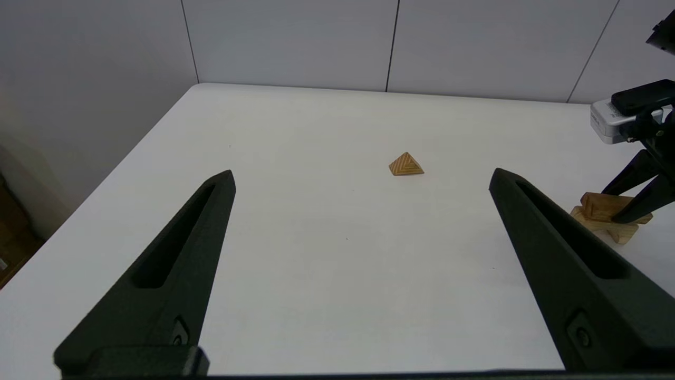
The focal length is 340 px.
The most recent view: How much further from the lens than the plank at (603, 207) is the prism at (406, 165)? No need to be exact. 11cm
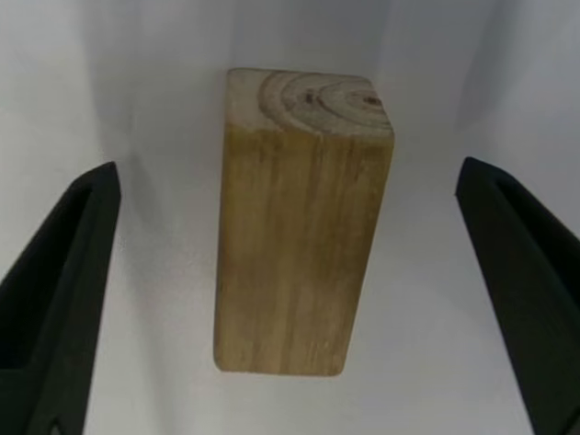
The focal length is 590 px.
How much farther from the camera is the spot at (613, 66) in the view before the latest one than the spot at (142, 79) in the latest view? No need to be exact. 56cm
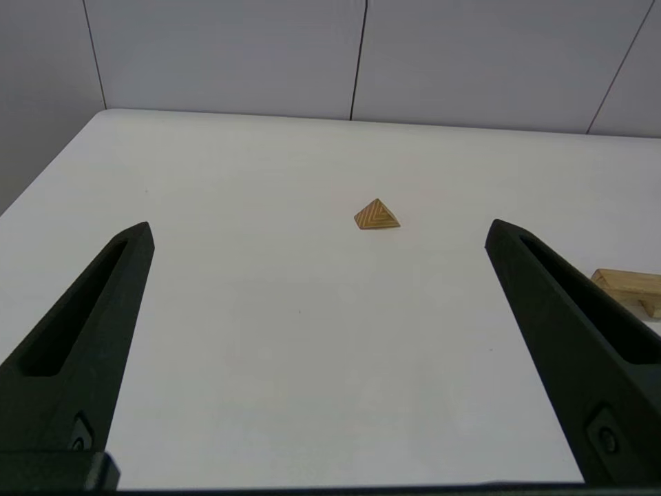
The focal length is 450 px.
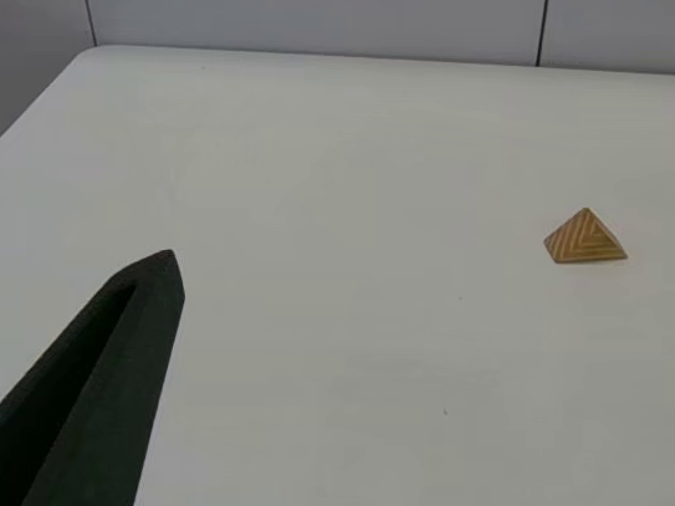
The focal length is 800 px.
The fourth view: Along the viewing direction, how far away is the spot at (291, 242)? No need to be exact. 50cm
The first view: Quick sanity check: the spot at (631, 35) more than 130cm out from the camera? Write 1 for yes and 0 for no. 0
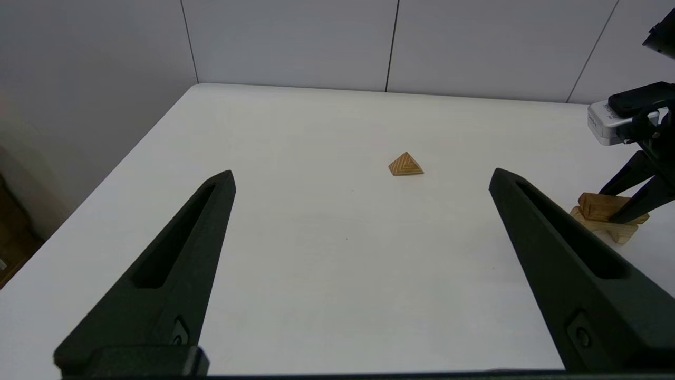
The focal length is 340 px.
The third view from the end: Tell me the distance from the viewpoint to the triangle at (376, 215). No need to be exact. 49cm
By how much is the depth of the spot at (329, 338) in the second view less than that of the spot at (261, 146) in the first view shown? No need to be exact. 41cm
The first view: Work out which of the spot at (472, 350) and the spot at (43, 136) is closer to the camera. the spot at (472, 350)
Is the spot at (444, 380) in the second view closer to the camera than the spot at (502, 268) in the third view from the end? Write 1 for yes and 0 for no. 0
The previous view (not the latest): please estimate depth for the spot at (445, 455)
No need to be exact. 36cm
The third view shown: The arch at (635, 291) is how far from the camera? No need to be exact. 41cm
